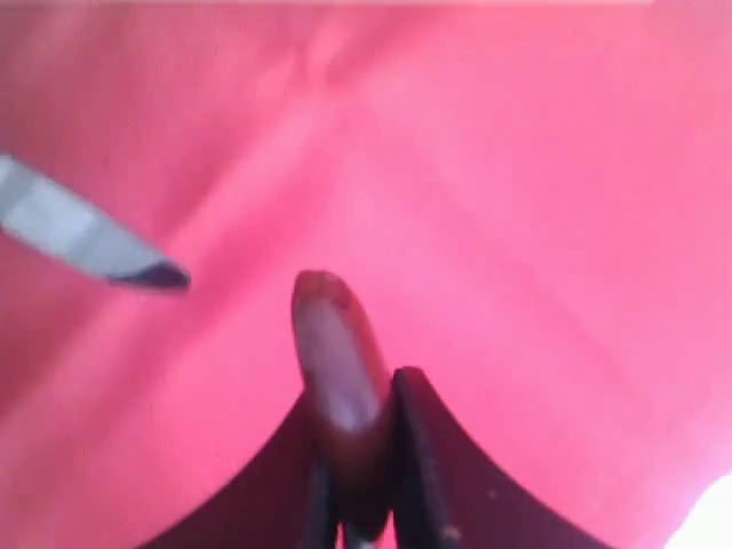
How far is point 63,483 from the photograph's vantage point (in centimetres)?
16.4

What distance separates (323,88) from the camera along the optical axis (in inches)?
6.28

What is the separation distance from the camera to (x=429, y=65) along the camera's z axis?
16.4cm

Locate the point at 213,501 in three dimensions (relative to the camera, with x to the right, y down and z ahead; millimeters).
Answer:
(-19, 31, 70)

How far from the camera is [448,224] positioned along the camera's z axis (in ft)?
0.573

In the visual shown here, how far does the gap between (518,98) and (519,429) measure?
0.356 feet

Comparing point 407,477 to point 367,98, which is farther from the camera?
point 367,98

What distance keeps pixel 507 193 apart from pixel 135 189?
0.109 metres

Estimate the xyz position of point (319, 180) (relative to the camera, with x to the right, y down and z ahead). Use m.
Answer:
(-0.013, -0.021, 0.164)

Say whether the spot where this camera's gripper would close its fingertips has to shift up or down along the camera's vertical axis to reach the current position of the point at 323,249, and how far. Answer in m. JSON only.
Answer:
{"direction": "up", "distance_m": 0.035}

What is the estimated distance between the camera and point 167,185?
0.512 feet

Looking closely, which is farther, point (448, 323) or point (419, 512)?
point (448, 323)

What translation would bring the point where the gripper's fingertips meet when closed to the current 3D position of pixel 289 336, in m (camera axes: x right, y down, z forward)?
(-0.024, -0.008, 0.050)

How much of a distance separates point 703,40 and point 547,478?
15.2 cm

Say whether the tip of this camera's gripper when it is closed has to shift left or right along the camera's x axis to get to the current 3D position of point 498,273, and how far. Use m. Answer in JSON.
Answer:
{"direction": "right", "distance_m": 0.042}

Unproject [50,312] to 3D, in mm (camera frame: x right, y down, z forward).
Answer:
(-86, 16, 156)

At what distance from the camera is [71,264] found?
15.5cm

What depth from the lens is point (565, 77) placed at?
0.573 feet

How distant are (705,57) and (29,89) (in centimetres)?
19.8

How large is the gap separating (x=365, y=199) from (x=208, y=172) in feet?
0.149

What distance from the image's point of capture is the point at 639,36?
177 mm

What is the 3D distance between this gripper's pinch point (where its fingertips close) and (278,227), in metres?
0.066

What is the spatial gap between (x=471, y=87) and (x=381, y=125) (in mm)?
30

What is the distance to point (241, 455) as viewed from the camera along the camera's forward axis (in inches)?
6.81

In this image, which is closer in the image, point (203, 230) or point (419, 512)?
point (419, 512)
